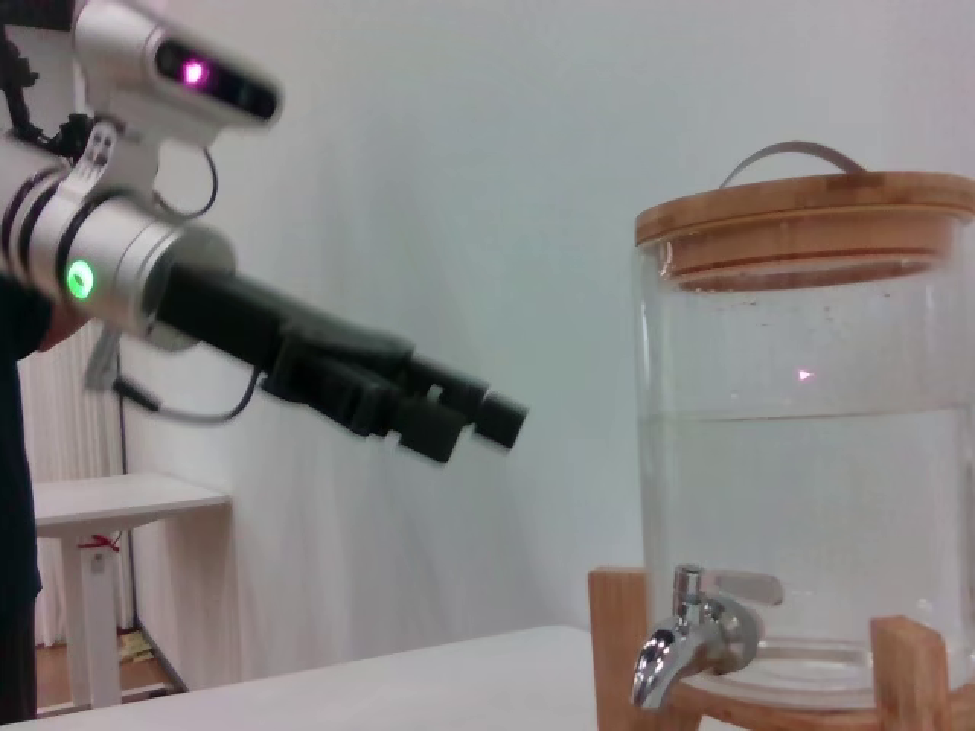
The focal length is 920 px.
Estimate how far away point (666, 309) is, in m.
0.431
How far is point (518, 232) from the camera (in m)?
0.986
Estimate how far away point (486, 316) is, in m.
1.046
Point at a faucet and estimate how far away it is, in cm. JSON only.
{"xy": [712, 632], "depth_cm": 39.0}
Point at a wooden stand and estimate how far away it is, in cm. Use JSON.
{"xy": [916, 701], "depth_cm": 35.7}
